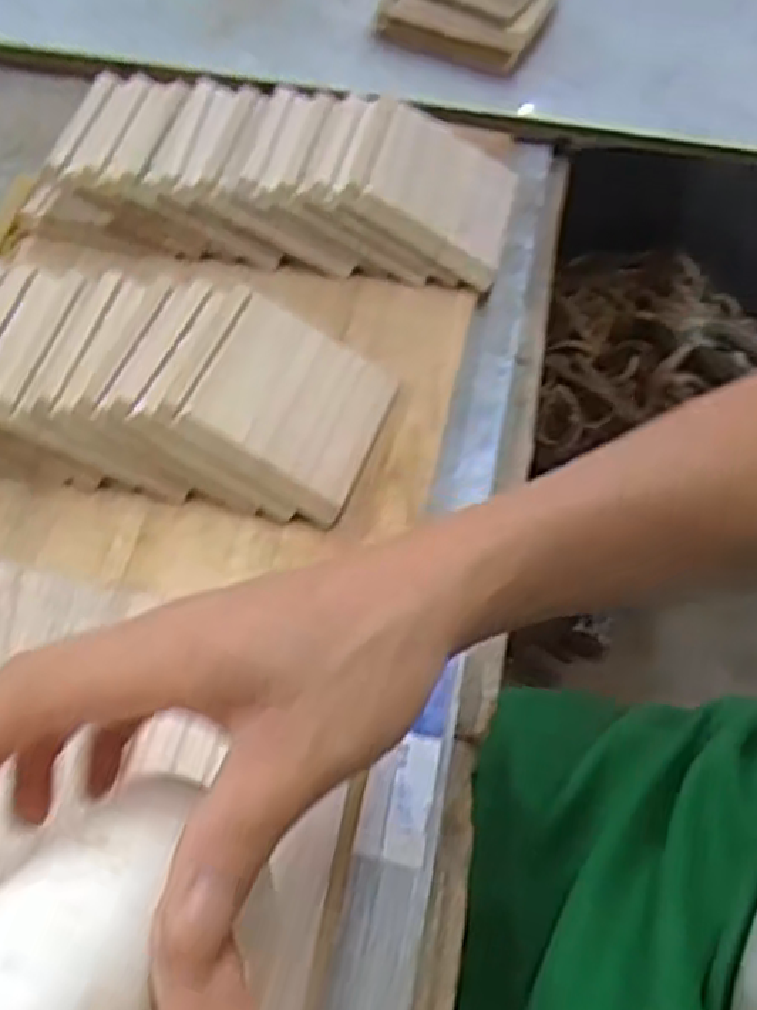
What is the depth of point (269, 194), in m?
0.547
